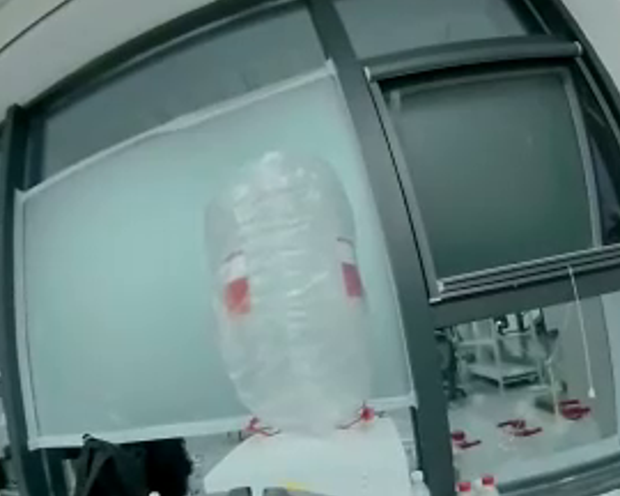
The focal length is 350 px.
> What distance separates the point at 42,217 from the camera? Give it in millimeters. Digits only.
1478
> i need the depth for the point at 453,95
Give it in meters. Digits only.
1.316
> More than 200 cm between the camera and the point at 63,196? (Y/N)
N
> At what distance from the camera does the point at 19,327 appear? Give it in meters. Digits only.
1.322
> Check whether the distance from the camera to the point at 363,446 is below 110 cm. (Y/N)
Y
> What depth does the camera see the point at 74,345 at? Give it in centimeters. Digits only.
127.2
